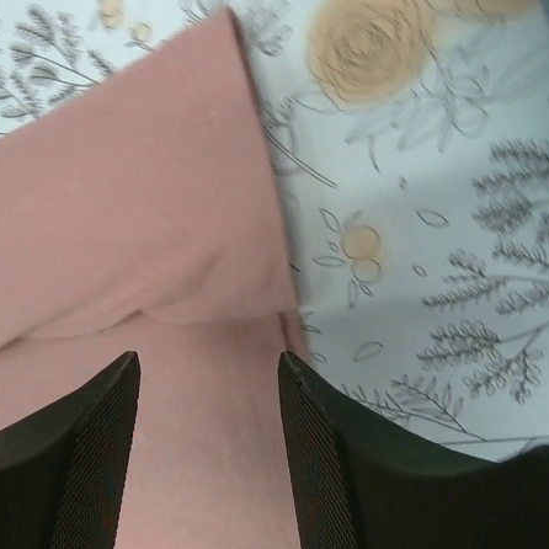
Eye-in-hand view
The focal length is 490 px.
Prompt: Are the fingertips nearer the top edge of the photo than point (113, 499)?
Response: Yes.

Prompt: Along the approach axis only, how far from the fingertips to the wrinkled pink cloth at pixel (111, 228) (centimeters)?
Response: Looks like 8.3 centimeters.

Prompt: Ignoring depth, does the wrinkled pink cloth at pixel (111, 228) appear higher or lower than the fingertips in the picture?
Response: In the picture, the wrinkled pink cloth at pixel (111, 228) appears higher than the fingertips.

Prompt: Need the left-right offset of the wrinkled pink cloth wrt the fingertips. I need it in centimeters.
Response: Looks like 4.4 centimeters left.

